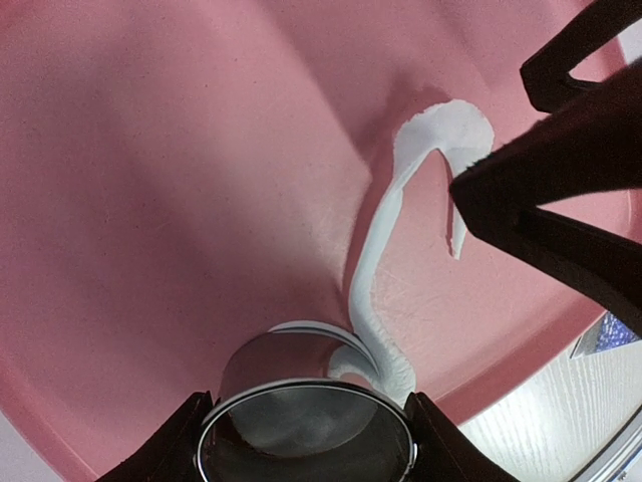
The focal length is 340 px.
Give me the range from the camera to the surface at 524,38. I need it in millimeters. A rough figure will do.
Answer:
approx. 100 millimeters
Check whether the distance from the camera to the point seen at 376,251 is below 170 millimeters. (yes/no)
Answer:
yes
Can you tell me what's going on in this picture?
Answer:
A wrist or gripper camera looks down at a curved white object lying in a pink container, with dark gripper fingers on the right and a round mirror-like piece at the bottom.
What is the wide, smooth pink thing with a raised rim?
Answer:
A pink tray or basin
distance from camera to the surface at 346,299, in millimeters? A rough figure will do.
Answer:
approx. 109 millimeters
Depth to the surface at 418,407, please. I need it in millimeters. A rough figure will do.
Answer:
approx. 75 millimeters
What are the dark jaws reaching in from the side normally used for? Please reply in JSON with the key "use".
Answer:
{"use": "gripping and picking up objects"}
